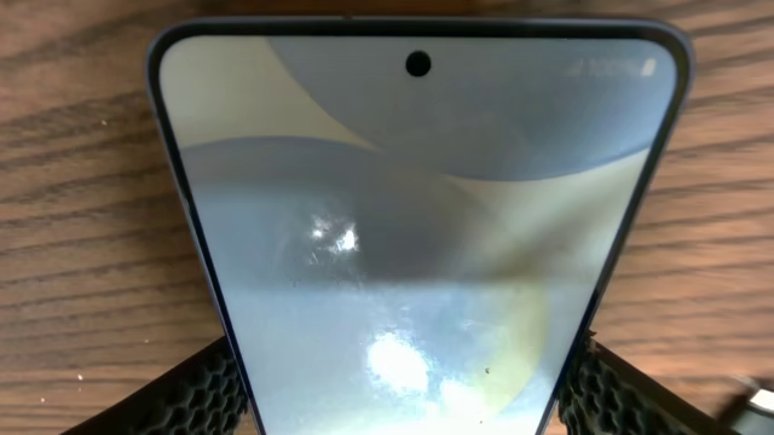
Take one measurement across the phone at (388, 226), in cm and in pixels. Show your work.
True span ≈ 8.0 cm
Endpoints: (191, 226), (628, 227)
Span in the image = √((628 − 191)² + (227 − 226)²) = 437 px
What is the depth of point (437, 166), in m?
0.065
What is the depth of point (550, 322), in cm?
8.2
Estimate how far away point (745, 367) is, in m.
0.106
